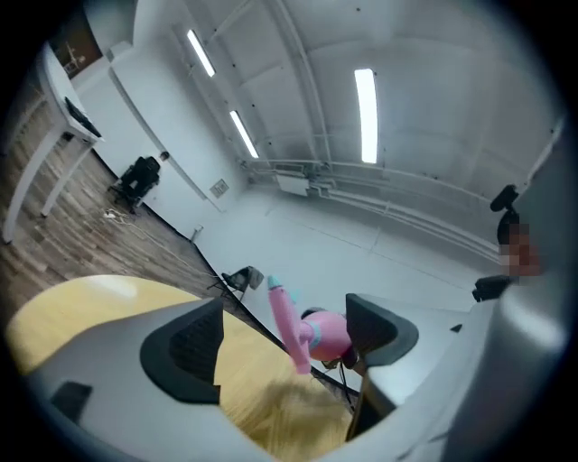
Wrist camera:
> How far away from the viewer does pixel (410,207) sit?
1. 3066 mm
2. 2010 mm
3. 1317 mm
1.
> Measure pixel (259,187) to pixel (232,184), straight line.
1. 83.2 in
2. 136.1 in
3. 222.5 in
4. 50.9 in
4.
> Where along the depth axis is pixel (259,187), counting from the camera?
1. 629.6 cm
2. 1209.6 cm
1.
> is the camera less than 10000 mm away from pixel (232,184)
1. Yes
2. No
1.
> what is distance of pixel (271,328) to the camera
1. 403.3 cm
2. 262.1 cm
2.
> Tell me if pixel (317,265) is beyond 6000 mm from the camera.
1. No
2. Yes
1.
